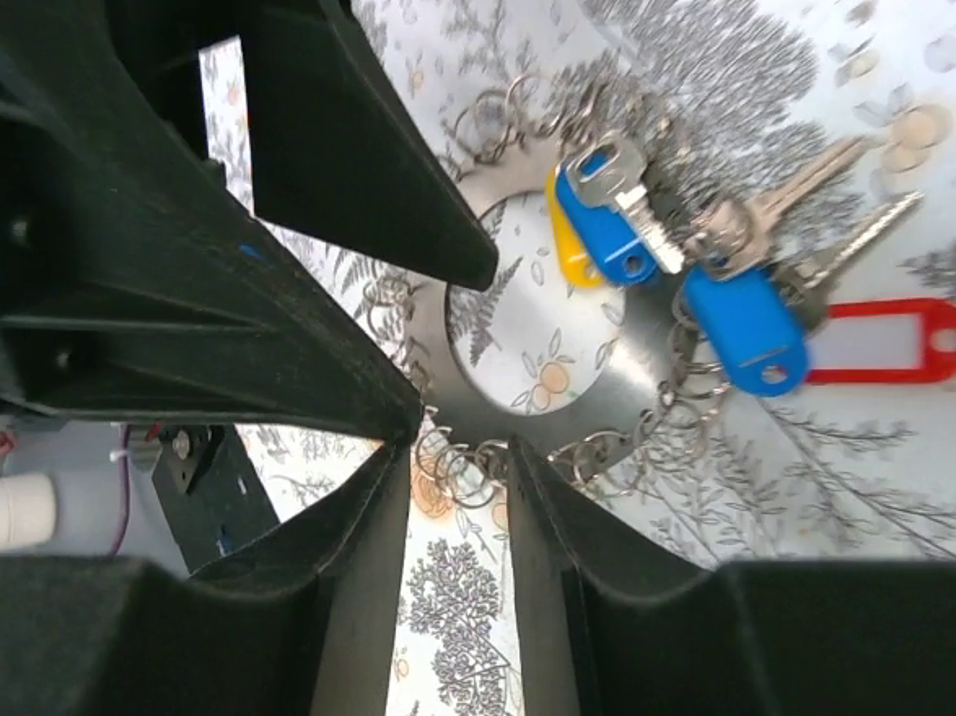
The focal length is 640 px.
(1) To keep the red key @ (945, 331) from colliding with the blue tag @ (743, 314), which sideways direction in the image should it not be moved, right or left?
Solution: left
(2) Is the x-value of the red key @ (945, 331) larger than that of the blue tag @ (743, 314) in the image?
Solution: yes
